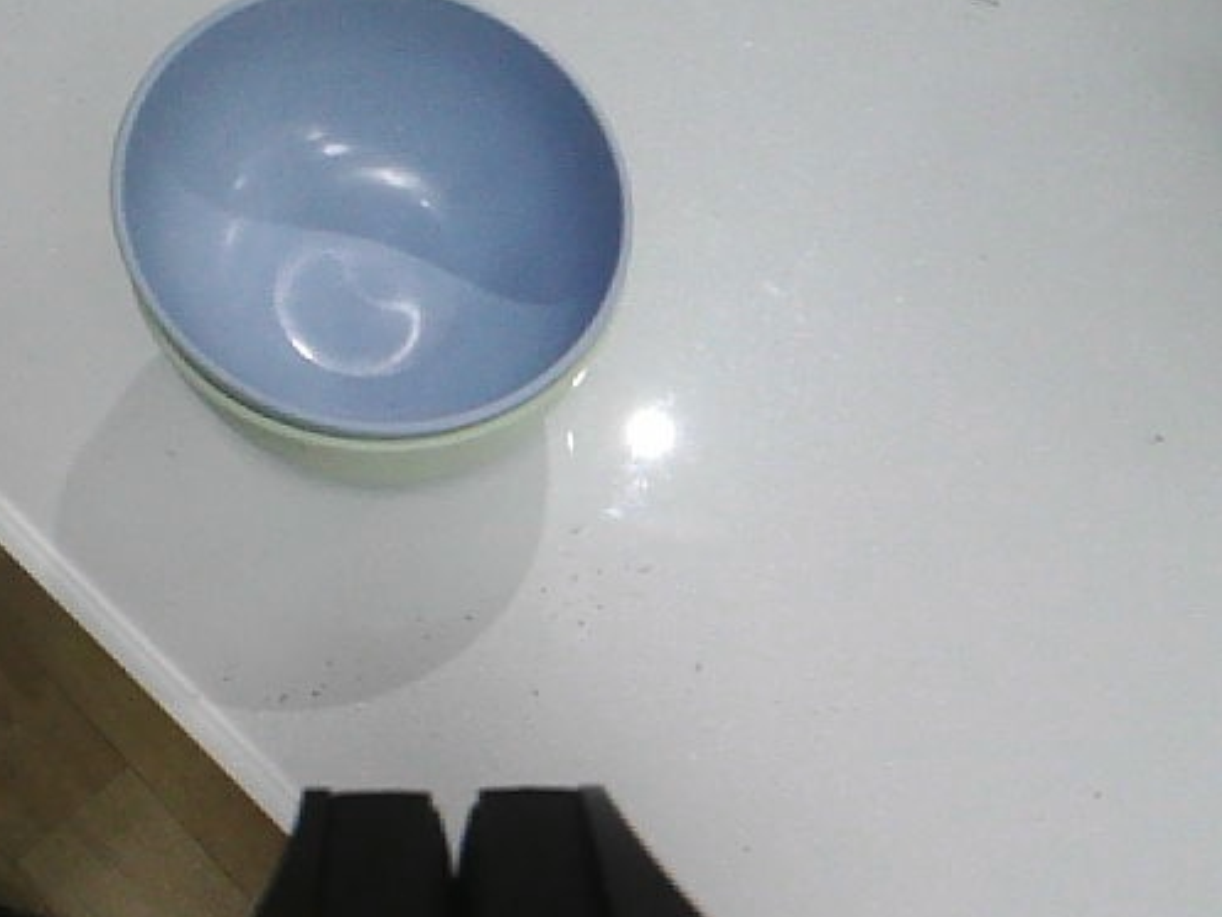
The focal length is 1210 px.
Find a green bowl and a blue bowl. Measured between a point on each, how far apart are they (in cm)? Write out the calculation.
Green bowl: pixel (384, 451), depth: about 30.4 cm
Blue bowl: pixel (370, 202), depth: about 37.8 cm
Gap across the image: about 8.4 cm
Depth gap = 37.8 - 30.4 = 7.4 cm
Total distance = sqrt(gap across the image^2 + depth gap^2) = sqrt(8.4^2 + 7.4^2) = 11.2 cm
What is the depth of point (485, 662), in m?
0.345
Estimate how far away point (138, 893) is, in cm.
109.1
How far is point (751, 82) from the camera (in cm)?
44.7
